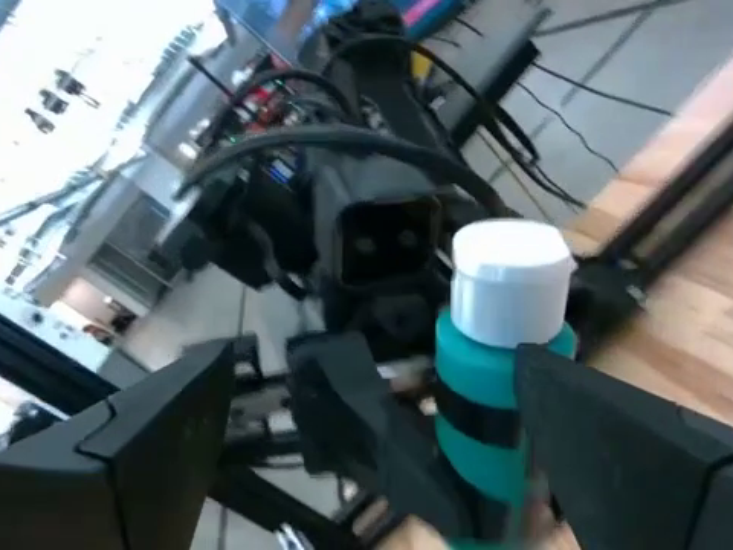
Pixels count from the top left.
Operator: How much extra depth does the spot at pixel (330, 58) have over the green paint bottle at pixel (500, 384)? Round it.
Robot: The gap is 28 centimeters.
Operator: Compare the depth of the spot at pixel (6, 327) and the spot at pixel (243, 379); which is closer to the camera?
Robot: The spot at pixel (243, 379), by the look of it.
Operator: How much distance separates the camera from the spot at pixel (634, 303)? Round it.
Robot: Depth: 50 centimeters.
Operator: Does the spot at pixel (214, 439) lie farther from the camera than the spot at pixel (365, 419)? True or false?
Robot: false
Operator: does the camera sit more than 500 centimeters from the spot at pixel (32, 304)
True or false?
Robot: false
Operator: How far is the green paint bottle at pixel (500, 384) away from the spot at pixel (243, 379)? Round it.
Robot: The distance is about 11 centimeters.
